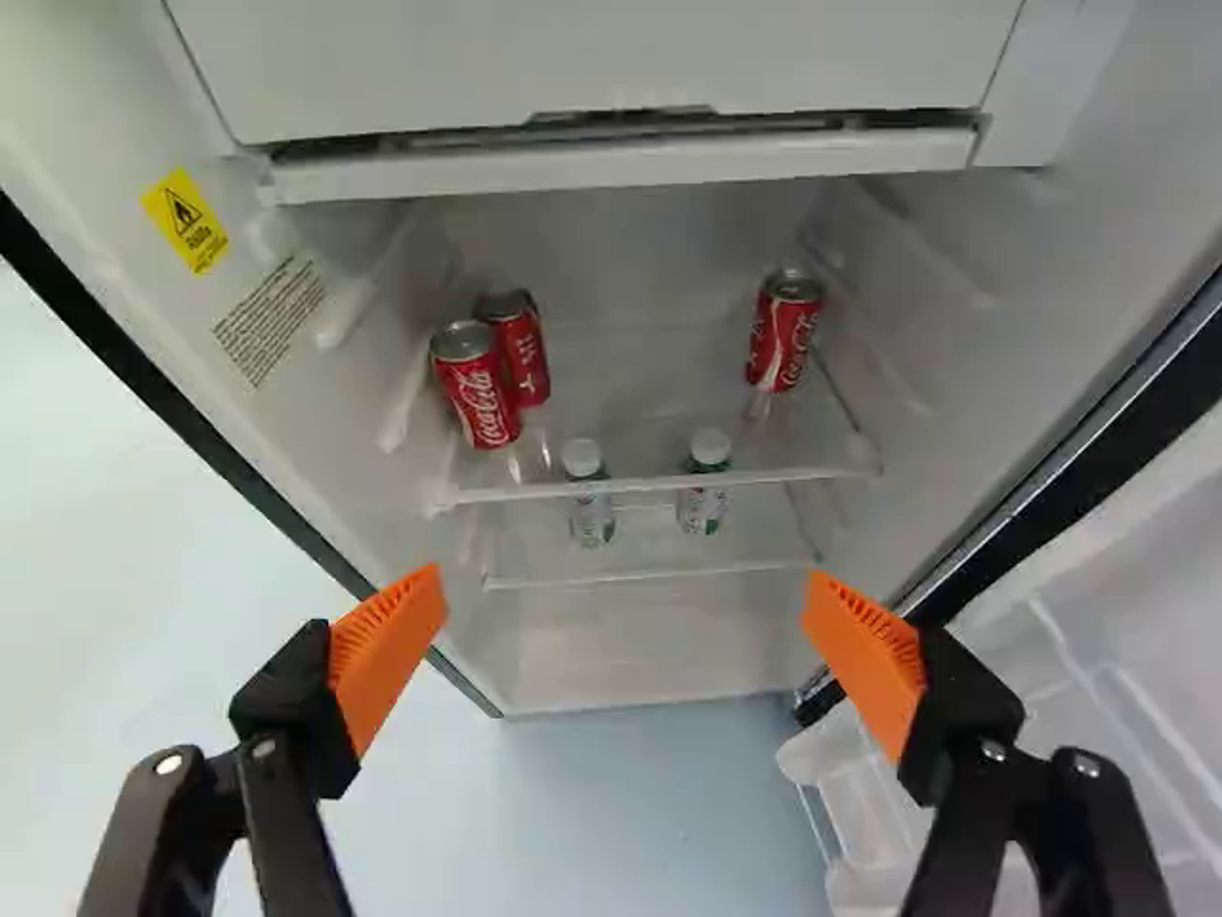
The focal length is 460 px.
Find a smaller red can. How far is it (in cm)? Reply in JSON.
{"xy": [510, 314], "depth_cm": 38.9}
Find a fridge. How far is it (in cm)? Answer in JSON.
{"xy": [264, 191], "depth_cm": 21.3}
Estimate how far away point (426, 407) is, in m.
0.390
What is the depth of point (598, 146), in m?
0.211
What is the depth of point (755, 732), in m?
0.627
